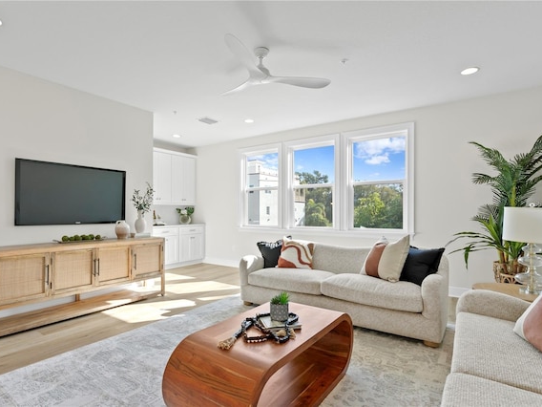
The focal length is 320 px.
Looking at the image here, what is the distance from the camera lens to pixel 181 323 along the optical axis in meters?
3.21

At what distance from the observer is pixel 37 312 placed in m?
3.28

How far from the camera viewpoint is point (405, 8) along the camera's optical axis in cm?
230

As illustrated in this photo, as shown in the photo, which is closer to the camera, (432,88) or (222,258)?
(432,88)

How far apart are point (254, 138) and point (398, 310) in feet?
14.1

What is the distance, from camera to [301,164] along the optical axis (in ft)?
18.9

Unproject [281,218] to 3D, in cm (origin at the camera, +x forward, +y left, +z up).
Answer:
(587, -18, -28)

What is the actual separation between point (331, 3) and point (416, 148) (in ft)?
9.63

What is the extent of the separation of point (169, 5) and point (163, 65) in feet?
3.26

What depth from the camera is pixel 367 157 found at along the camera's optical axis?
506 centimetres

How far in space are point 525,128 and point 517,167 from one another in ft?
2.46

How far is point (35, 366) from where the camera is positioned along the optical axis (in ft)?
7.47

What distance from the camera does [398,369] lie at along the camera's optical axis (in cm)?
235

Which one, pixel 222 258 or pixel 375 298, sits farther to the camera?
pixel 222 258

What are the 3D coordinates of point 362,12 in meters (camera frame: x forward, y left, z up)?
(2.36, -0.67, 1.41)

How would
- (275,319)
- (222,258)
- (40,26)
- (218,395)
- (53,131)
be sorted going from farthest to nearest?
(222,258)
(53,131)
(40,26)
(275,319)
(218,395)

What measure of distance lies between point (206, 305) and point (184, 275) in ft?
5.97

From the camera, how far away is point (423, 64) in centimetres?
318

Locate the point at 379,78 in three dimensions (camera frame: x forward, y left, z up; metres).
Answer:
(3.52, -1.19, 1.38)

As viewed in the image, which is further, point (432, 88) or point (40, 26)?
point (432, 88)

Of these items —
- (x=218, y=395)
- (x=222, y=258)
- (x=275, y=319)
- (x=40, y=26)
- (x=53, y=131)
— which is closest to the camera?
(x=218, y=395)

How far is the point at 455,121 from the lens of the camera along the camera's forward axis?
429 centimetres

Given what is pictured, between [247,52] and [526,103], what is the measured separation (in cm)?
356
